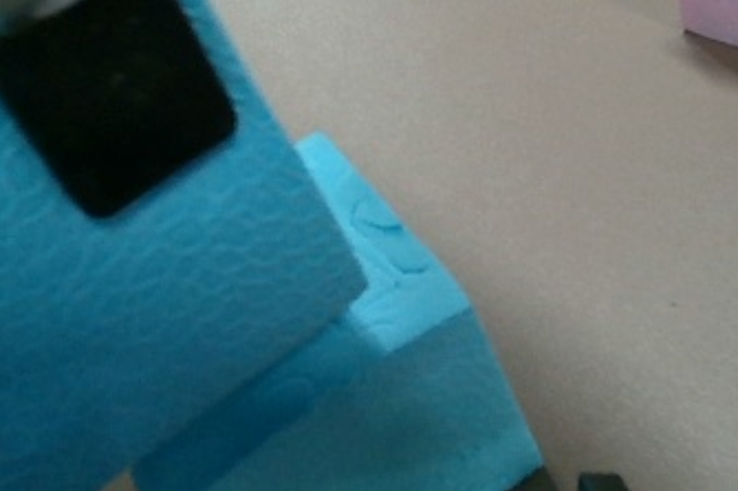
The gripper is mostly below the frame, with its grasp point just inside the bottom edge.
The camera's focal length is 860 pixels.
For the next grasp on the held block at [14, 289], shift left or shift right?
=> Left.
